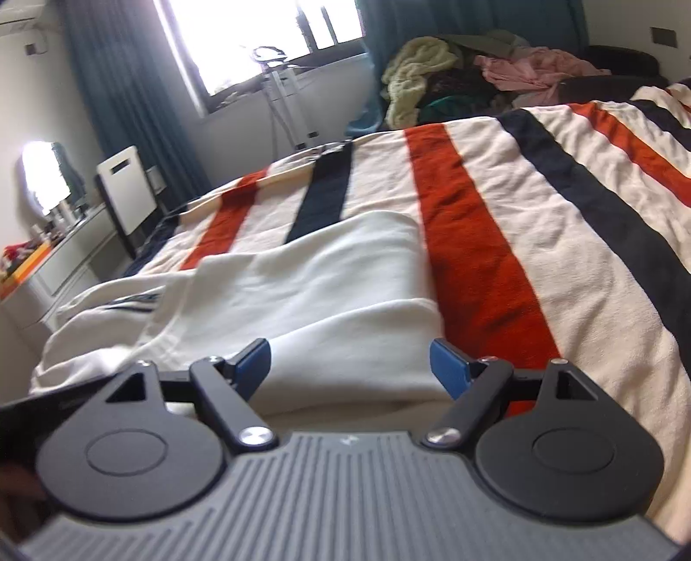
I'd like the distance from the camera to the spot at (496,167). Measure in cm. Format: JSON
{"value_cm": 46.8}
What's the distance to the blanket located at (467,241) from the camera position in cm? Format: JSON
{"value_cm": 34.0}
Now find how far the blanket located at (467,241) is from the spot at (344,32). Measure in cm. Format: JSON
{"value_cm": 175.6}
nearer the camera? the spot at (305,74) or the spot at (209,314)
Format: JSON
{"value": "spot at (209,314)"}
